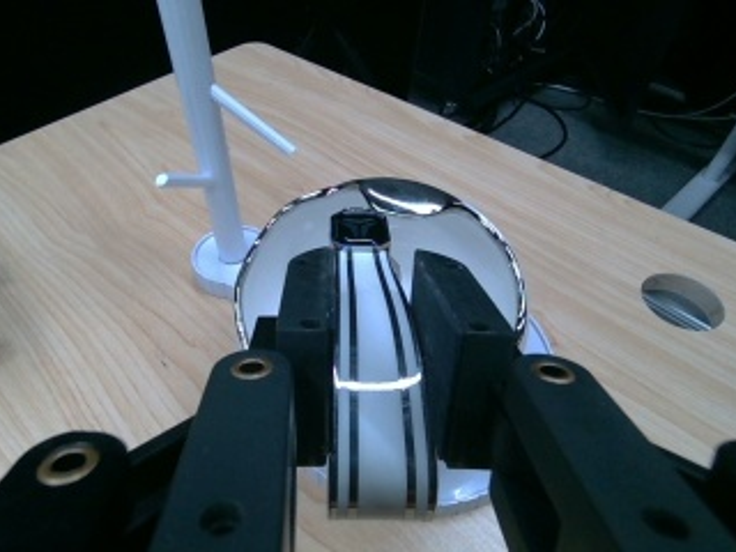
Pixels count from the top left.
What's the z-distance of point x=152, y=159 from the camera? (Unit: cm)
45.1
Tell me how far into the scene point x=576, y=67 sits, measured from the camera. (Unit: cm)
181.9
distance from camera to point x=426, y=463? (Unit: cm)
8.0
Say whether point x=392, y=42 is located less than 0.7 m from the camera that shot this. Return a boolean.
false
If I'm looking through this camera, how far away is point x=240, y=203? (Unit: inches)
16.2
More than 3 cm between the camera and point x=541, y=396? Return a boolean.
true
